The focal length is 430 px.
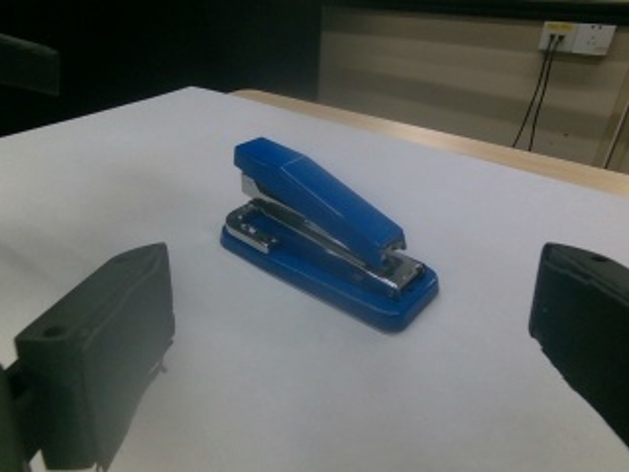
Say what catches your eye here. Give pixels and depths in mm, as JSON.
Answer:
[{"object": "stapler", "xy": [329, 227], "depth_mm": 222}]

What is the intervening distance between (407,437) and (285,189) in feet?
0.44

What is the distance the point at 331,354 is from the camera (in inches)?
7.71

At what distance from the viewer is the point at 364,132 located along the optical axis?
0.43 metres

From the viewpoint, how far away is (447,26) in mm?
1314

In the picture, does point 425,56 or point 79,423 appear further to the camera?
point 425,56

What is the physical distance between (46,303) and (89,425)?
7.80 inches

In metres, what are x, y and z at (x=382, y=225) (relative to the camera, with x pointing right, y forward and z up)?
(0.034, 0.217, 0.006)

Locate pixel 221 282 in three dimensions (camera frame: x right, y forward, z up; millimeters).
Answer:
(-52, 241, -26)

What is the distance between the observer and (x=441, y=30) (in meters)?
1.33

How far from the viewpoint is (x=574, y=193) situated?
1.048ft

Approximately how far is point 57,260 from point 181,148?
0.596 feet

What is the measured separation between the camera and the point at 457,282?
0.781 ft

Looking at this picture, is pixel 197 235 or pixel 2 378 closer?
pixel 2 378

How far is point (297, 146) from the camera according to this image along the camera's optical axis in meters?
0.41

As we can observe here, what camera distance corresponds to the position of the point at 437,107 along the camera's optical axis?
144.1 centimetres

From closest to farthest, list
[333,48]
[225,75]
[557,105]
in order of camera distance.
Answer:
1. [225,75]
2. [557,105]
3. [333,48]

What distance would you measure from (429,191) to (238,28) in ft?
2.83
